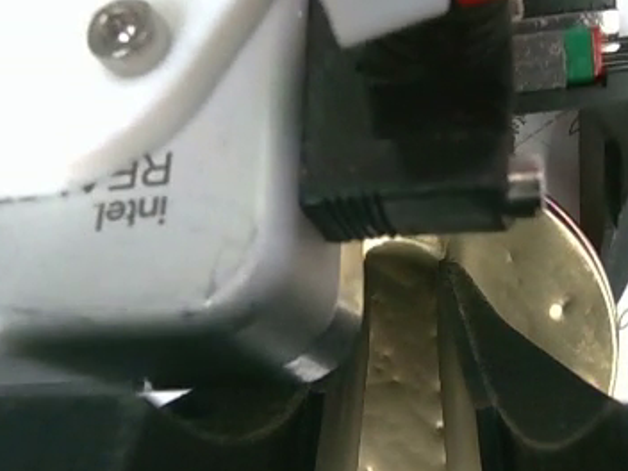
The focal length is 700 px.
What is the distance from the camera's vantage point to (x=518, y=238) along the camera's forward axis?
5.64 inches

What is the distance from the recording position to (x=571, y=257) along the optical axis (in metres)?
0.141

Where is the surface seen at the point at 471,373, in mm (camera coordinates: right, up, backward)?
(20, -17, -88)

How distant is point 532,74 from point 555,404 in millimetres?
48

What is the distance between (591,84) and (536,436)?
5.7cm

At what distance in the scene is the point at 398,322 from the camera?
0.504 feet

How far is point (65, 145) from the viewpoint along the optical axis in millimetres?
56

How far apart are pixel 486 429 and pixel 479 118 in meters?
0.034

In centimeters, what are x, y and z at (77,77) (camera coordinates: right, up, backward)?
(-1.8, 1.2, -5.7)

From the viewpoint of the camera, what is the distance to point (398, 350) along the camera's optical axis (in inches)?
6.10

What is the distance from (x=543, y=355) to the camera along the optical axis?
0.092 meters

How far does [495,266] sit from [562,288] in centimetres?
1.5

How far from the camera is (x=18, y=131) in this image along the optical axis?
58 millimetres

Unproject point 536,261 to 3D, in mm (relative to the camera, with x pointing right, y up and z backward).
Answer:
(47, -6, -144)

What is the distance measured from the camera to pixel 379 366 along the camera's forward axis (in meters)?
0.157

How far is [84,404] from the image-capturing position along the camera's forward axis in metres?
0.037

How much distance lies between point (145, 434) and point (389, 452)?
125mm
